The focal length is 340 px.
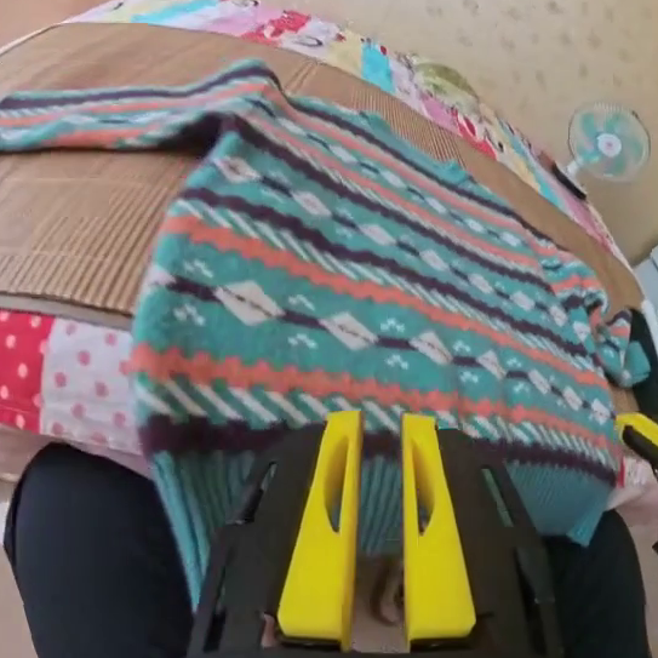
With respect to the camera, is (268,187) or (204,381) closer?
(204,381)

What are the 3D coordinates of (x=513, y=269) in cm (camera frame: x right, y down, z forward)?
(28.8, -10.9, 50.5)

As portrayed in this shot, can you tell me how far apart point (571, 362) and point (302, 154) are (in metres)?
0.456

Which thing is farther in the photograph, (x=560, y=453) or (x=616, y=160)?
(x=616, y=160)

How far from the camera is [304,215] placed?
354 millimetres

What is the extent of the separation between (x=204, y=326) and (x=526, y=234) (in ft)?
2.140

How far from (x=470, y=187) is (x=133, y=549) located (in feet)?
2.509

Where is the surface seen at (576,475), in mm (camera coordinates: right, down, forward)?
(312, 170, 328)

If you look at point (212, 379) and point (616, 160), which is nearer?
point (212, 379)

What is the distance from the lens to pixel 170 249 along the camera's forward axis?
253 millimetres

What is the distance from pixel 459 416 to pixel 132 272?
31.4 centimetres

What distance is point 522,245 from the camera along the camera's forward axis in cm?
58.5

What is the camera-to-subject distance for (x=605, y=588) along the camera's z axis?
0.277m

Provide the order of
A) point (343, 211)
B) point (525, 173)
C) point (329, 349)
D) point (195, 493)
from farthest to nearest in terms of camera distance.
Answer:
point (525, 173) → point (343, 211) → point (329, 349) → point (195, 493)

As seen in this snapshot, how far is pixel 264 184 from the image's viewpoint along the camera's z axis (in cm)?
34.6

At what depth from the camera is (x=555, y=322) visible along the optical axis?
1.523ft

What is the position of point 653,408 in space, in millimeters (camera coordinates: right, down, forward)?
(700, 125, 512)

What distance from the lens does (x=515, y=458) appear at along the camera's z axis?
11.54 inches

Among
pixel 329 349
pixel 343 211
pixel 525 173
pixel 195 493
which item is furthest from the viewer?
pixel 525 173

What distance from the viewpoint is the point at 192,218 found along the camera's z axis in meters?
0.278

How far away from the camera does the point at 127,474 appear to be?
0.814 ft

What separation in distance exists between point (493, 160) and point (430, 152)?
0.380 m

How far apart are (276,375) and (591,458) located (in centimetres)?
41.9
